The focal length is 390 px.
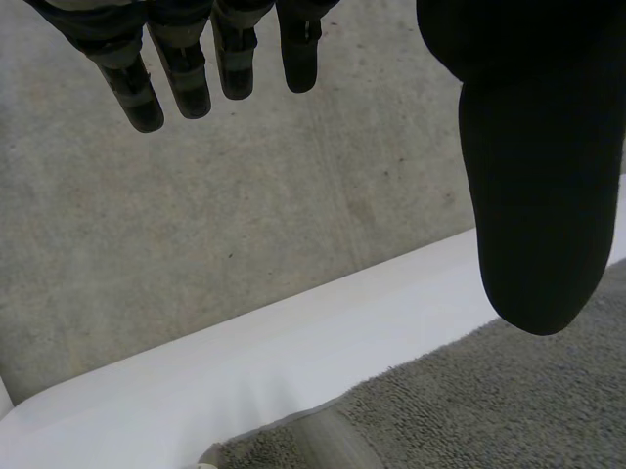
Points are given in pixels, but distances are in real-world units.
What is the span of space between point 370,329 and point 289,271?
0.26 meters

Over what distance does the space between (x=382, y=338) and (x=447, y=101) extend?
1.703 feet

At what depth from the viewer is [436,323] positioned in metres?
0.39

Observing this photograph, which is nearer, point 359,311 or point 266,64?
point 359,311

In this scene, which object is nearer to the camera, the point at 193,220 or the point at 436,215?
the point at 193,220

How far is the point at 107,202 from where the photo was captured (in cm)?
57.2

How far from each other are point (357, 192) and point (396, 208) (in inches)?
3.23

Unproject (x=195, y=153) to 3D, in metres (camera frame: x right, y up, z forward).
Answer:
(-0.187, 0.132, 0.603)

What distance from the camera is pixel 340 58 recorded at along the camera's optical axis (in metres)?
0.66

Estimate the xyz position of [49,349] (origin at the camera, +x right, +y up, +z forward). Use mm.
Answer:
(-390, -165, 561)

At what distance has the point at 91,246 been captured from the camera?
569 mm

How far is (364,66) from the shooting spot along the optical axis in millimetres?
671

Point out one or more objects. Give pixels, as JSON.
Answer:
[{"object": "cloth", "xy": [509, 401]}]

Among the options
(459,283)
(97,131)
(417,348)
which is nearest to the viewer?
(417,348)

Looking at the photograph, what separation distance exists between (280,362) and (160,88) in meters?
0.45

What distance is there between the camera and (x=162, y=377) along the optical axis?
1.535 ft

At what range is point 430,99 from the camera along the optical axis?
711 mm

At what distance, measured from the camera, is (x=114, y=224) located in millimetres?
576
